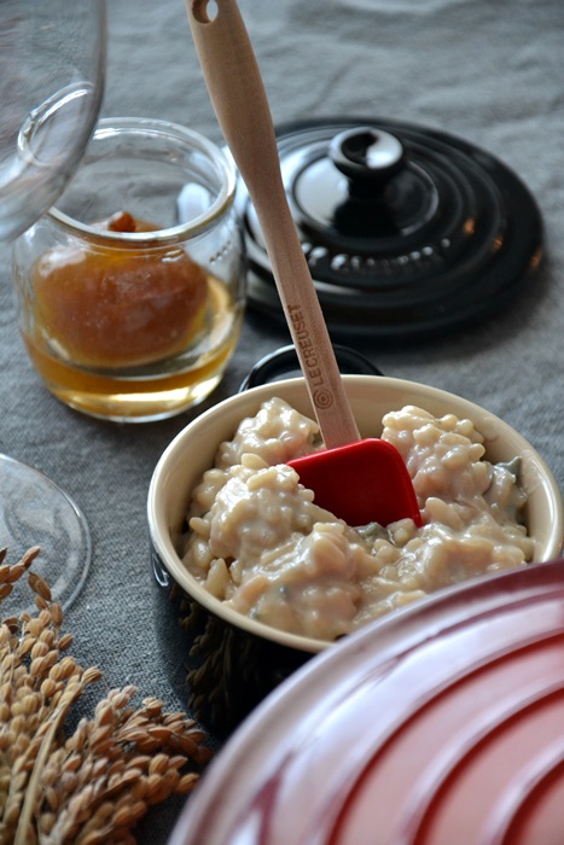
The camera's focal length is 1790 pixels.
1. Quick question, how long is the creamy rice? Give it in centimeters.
Around 8.4 cm.
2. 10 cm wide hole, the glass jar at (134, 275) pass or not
Yes.
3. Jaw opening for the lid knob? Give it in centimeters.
Around 2.5 cm.
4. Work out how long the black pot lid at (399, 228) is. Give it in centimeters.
Around 10.0 cm.
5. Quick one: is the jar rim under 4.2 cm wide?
No.
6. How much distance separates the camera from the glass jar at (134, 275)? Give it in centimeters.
Around 51.8 cm.
